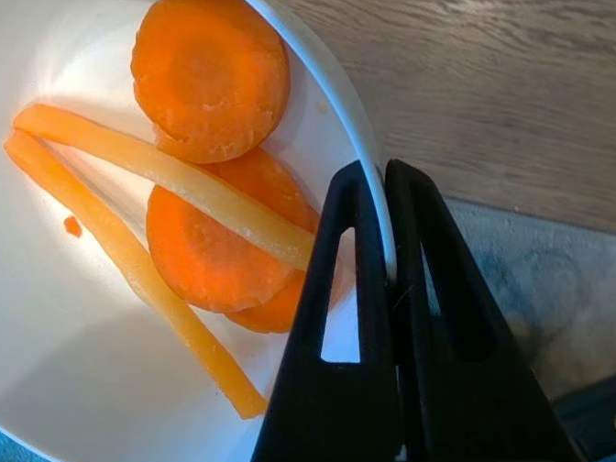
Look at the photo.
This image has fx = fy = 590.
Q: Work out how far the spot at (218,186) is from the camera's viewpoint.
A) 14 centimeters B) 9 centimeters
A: A) 14 centimeters
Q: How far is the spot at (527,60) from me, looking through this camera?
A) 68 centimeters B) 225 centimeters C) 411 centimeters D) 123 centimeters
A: A) 68 centimeters
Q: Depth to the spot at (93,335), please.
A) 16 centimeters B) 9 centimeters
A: A) 16 centimeters
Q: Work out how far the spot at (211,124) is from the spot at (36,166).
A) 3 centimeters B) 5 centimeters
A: B) 5 centimeters
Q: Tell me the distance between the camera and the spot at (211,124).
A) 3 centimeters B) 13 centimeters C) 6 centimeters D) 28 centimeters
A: B) 13 centimeters
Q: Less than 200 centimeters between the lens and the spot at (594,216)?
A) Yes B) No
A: A) Yes
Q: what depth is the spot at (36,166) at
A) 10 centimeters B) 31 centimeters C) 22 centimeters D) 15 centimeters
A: D) 15 centimeters
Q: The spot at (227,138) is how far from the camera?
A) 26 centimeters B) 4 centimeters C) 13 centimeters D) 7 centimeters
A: C) 13 centimeters
